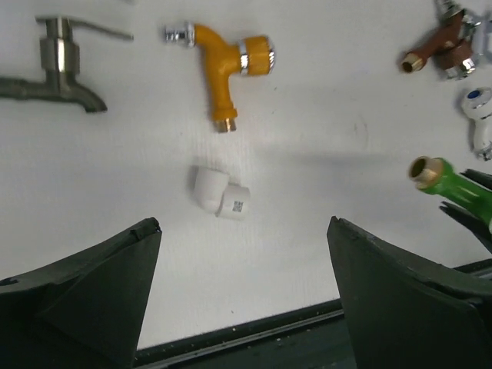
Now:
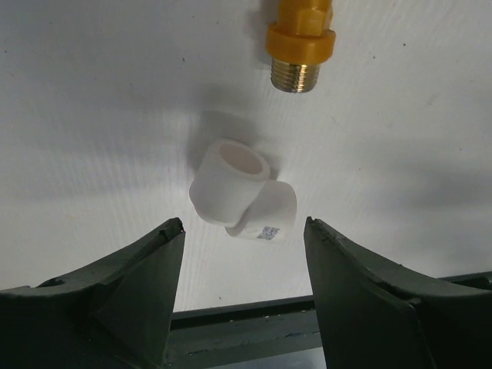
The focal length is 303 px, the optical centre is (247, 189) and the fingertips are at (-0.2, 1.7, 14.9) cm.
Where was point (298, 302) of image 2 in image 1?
[311, 315]
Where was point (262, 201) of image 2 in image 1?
[230, 188]
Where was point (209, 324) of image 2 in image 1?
[229, 353]
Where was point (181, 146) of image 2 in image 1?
[181, 184]
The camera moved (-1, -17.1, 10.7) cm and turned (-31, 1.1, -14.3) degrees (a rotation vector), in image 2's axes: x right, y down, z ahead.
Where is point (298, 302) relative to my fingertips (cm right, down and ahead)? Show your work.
Match in image 1: (311, 315)
Lens distortion: small
Corrected for the turn = (311, 315) rotated by (31, -1.1, 14.3) degrees = (290, 156)
Shift in y = 156 - 302 = -146 px
Pixels from centre = 156 - 189 = -33 px
Depth = (focal length * move down - pixels from centre * move ahead) / shift = (303 * (-17.1) - (-33) * 10.7) / (-146) = (-5181.3 - (-353.1)) / (-146) = -4828.2 / (-146) = 33.1 cm
Right of the camera = (x - centre x) * depth / focal length = (298 - 247) * 33.1 / 303 = 5.6 cm
Down from the camera = (y - centre y) * depth / focal length = (302 - 189) * 33.1 / 303 = 12.3 cm
Offset = (right, down, depth) - fingertips = (5.6, 12.3, 33.1) - (-0.2, 1.7, 14.9) = (5.8, 10.6, 18.2) cm
Is that point where the fingertips would close? no
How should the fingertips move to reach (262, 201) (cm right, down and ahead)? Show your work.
Match in image 1: (230, 188)
Lens distortion: small
Corrected for the turn = (230, 188) rotated by (31, -1.1, 14.3) degrees = (245, 1)
Shift in y = 1 - 201 = -200 px
Pixels from centre = 1 - 189 = -188 px
Depth = (focal length * move down - pixels from centre * move ahead) / shift = (303 * (-17.1) - (-188) * 10.7) / (-200) = (-5181.3 - (-2011.6)) / (-200) = -3169.7 / (-200) = 15.8 cm
Right of the camera = (x - centre x) * depth / focal length = (262 - 247) * 15.8 / 303 = 0.8 cm
Down from the camera = (y - centre y) * depth / focal length = (201 - 189) * 15.8 / 303 = 0.6 cm
Offset = (right, down, depth) - fingertips = (0.8, 0.6, 15.8) - (-0.2, 1.7, 14.9) = (1.0, -1.1, 0.9) cm
Is that point where the fingertips would close? maybe
